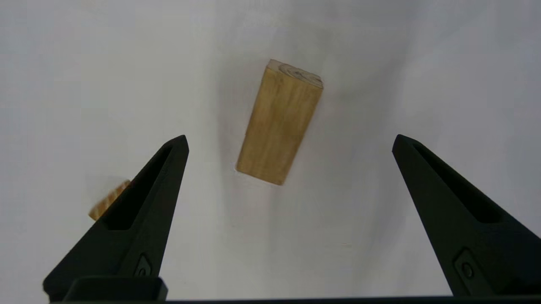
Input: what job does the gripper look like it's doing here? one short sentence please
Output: it looks like it's lining up to pick up a wooden block.
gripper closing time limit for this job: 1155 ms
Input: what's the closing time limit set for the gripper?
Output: 1155 ms
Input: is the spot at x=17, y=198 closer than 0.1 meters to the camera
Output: no
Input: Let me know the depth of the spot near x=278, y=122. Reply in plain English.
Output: Roughly 0.139 meters from the viewpoint.
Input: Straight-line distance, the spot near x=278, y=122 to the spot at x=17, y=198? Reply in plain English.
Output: Close to 0.238 meters.
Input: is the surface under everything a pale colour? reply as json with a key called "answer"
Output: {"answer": "yes"}
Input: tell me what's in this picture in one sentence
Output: two black gripper fingers are open over a pale surface with a rectangular wooden block between them and another wooden piece partly hidden behind the left finger.
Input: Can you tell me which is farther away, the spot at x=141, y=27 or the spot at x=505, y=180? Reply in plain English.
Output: The spot at x=505, y=180 lies farther out.
